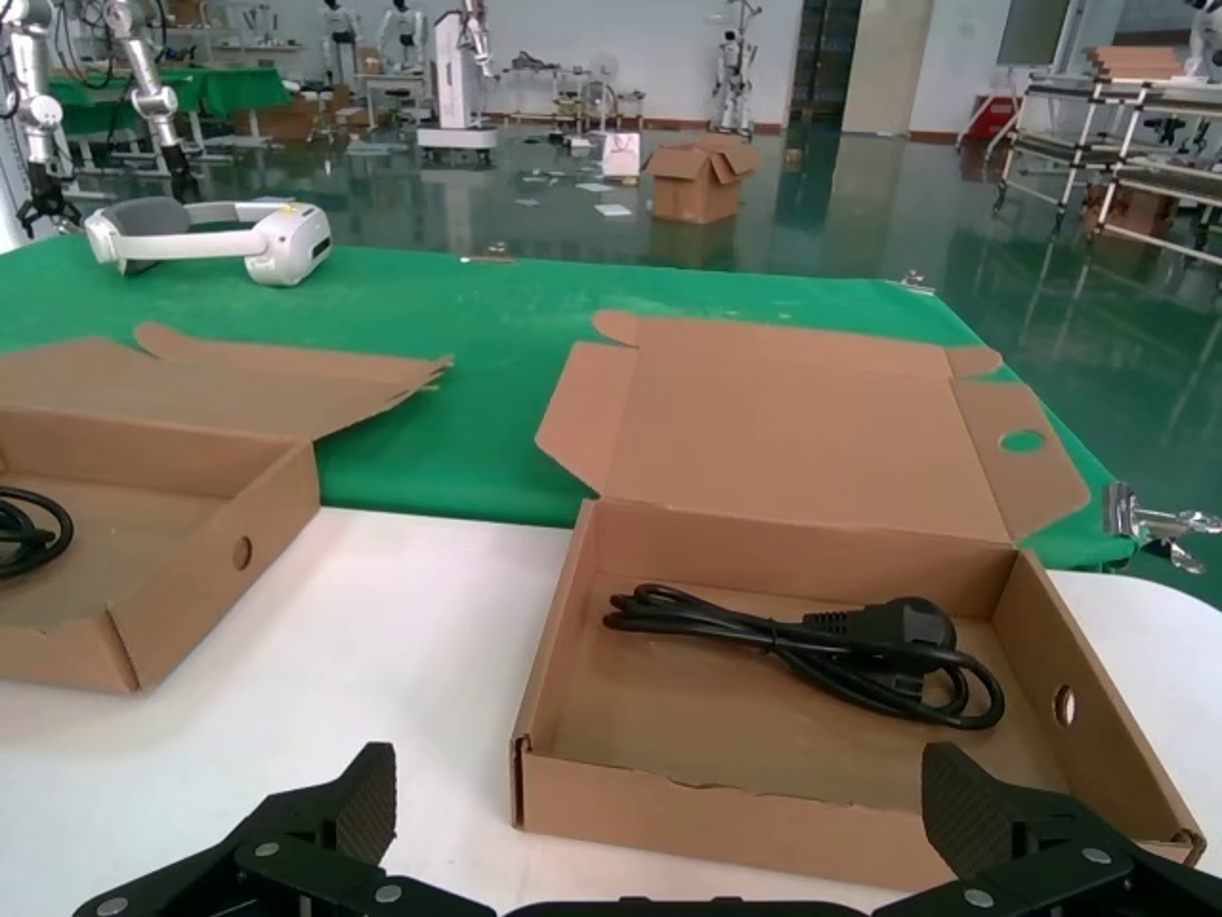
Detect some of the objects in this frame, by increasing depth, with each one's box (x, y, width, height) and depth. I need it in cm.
- black power cable: [603, 585, 401, 145]; 35.5 cm
- black power cable: [0, 487, 74, 94]; 42.9 cm
- open cardboard box: [512, 313, 693, 575]; 44.4 cm
- open cardboard box: [0, 325, 447, 367]; 49.8 cm
- metal clamp: [1104, 481, 118, 94]; 50.4 cm
- white VR headset: [84, 197, 248, 90]; 81.6 cm
- closed cardboard box: [357, 46, 27, 29]; 614.7 cm

